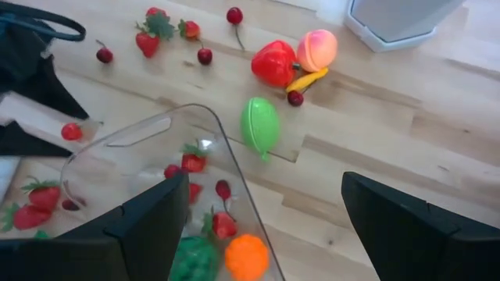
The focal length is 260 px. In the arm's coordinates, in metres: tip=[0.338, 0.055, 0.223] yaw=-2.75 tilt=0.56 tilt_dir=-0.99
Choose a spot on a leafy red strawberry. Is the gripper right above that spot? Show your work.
Leafy red strawberry: pixel (44, 190)
Going straight down, the gripper lands at: (276, 186)
Error right in the image ≈ -0.314 m
Error up in the image ≈ -0.009 m
Image right, in the arm's axes = (cos(yaw), sin(yaw)) = (cos(-2.75), sin(-2.75)) = (-0.924, -0.382)
Image up, in the arm's axes = (-sin(yaw), cos(yaw)) = (0.382, -0.924)
Move = error right × image right + error up × image up = -0.314 × (-0.924, -0.382) + (-0.009) × (0.382, -0.924) = (0.287, 0.128) m
Goal = tip + move = (0.338, 0.055) + (0.287, 0.128) = (0.625, 0.183) m
Length of the move = √(0.287² + 0.128²) = 0.314 m
Lined up (within 0.02 m)? 0.314 ≥ 0.02, so no
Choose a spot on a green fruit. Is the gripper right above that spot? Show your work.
Green fruit: pixel (259, 115)
Going straight down, the gripper lands at: (276, 186)
Error right in the image ≈ -0.020 m
Error up in the image ≈ 0.085 m
Image right, in the arm's axes = (cos(yaw), sin(yaw)) = (cos(-2.75), sin(-2.75)) = (-0.924, -0.382)
Image up, in the arm's axes = (-sin(yaw), cos(yaw)) = (0.382, -0.924)
Move = error right × image right + error up × image up = -0.020 × (-0.924, -0.382) + 0.085 × (0.382, -0.924) = (0.051, -0.071) m
Goal = tip + move = (0.338, 0.055) + (0.051, -0.071) = (0.389, -0.016) m
Length of the move = √(0.051² + (-0.071)²) = 0.087 m
Lined up (within 0.02 m)? 0.087 ≥ 0.02, so no
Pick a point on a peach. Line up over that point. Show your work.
Peach: pixel (316, 49)
Going straight down, the gripper lands at: (276, 186)
Error right in the image ≈ 0.055 m
Error up in the image ≈ 0.177 m
Image right, in the arm's axes = (cos(yaw), sin(yaw)) = (cos(-2.75), sin(-2.75)) = (-0.924, -0.382)
Image up, in the arm's axes = (-sin(yaw), cos(yaw)) = (0.382, -0.924)
Move = error right × image right + error up × image up = 0.055 × (-0.924, -0.382) + 0.177 × (0.382, -0.924) = (0.017, -0.185) m
Goal = tip + move = (0.338, 0.055) + (0.017, -0.185) = (0.355, -0.130) m
Length of the move = √(0.017² + (-0.185)²) = 0.186 m
Lined up before the move (within 0.02 m)? 0.186 ≥ 0.02, so no
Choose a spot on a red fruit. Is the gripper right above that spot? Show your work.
Red fruit: pixel (72, 133)
Going straight down, the gripper lands at: (276, 186)
Error right in the image ≈ -0.285 m
Error up in the image ≈ 0.071 m
Image right, in the arm's axes = (cos(yaw), sin(yaw)) = (cos(-2.75), sin(-2.75)) = (-0.924, -0.382)
Image up, in the arm's axes = (-sin(yaw), cos(yaw)) = (0.382, -0.924)
Move = error right × image right + error up × image up = -0.285 × (-0.924, -0.382) + 0.071 × (0.382, -0.924) = (0.290, 0.043) m
Goal = tip + move = (0.338, 0.055) + (0.290, 0.043) = (0.628, 0.098) m
Length of the move = √(0.290² + 0.043²) = 0.293 m
Lined up (within 0.02 m)? 0.293 ≥ 0.02, so no
